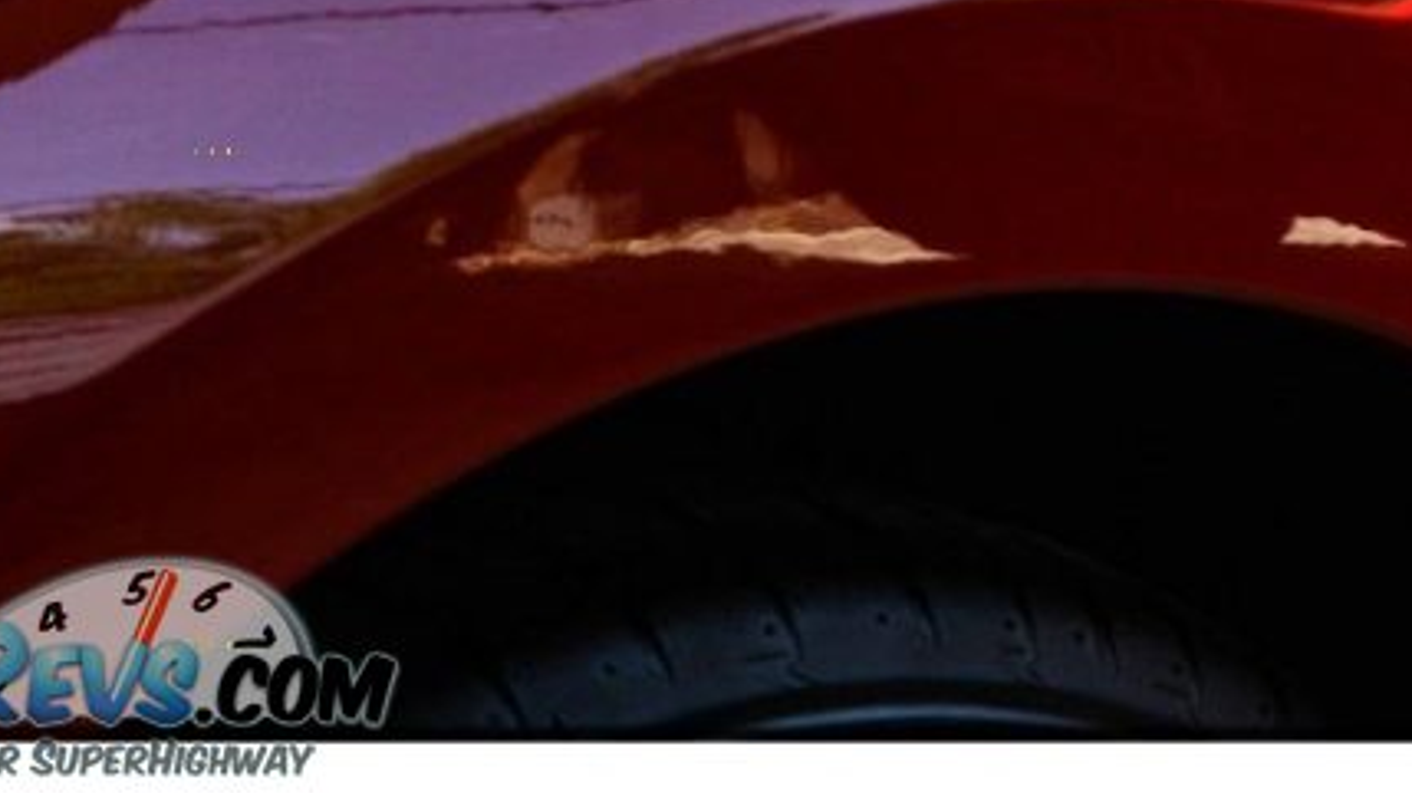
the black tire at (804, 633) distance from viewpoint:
5.8 ft
